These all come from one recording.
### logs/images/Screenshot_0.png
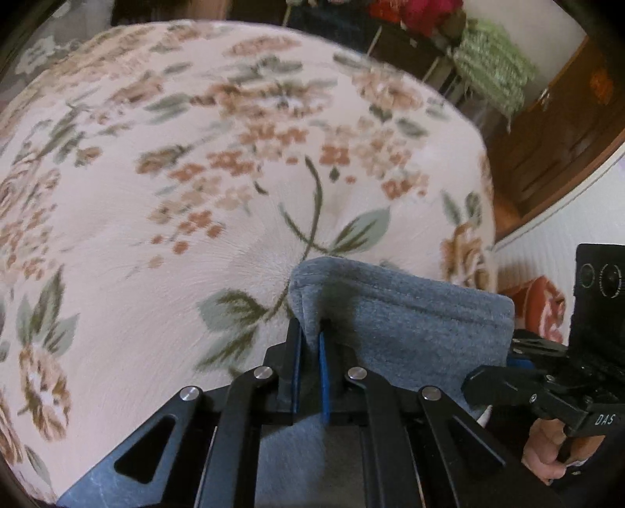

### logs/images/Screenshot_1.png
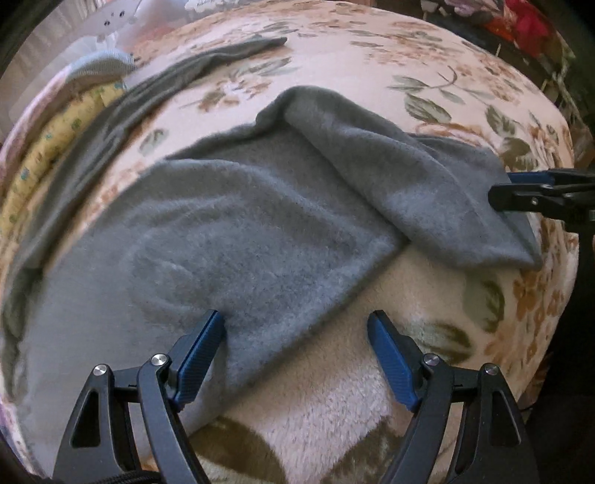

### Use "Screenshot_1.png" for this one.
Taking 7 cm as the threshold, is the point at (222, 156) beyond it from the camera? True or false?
True.

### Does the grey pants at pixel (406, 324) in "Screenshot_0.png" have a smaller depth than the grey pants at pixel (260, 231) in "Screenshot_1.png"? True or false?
True.

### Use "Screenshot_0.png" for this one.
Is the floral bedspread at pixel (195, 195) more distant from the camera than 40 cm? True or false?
False.

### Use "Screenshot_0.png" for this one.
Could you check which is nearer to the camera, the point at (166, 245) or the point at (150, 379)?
The point at (150, 379).

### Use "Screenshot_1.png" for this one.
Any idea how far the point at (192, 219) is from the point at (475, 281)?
18.0 cm.

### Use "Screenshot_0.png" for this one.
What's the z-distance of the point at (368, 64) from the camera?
38.0 cm.

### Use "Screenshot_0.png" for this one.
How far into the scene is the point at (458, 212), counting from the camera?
25.9 cm.

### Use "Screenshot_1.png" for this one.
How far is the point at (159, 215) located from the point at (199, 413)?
13.2 cm.

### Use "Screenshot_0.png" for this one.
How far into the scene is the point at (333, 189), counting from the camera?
22.3 cm.

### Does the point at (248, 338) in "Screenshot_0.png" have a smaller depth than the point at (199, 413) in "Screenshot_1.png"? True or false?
False.

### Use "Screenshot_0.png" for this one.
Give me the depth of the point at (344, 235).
20.5 cm.

